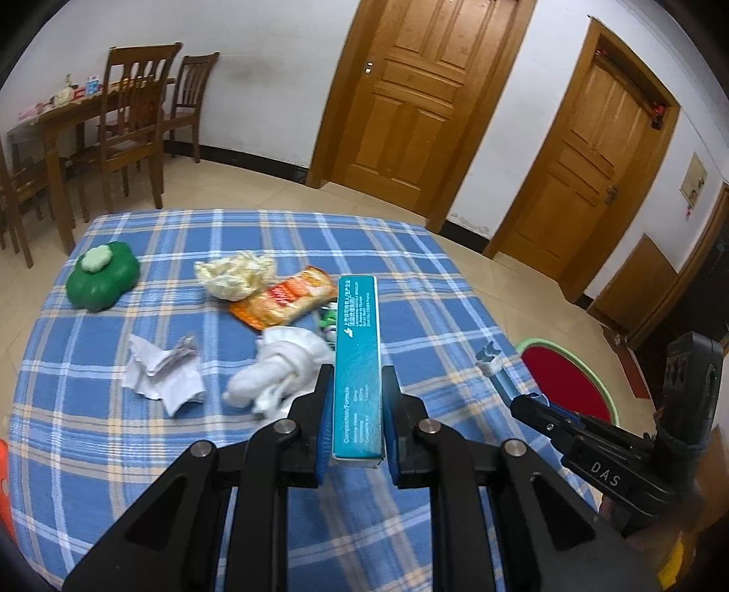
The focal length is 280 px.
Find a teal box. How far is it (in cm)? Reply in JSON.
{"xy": [356, 364], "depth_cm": 11.0}
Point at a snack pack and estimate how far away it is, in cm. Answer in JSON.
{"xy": [287, 303], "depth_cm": 24.4}
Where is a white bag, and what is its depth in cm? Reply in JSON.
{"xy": [283, 364], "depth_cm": 17.6}
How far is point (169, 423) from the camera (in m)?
0.153
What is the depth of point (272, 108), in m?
1.501
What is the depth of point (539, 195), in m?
1.654
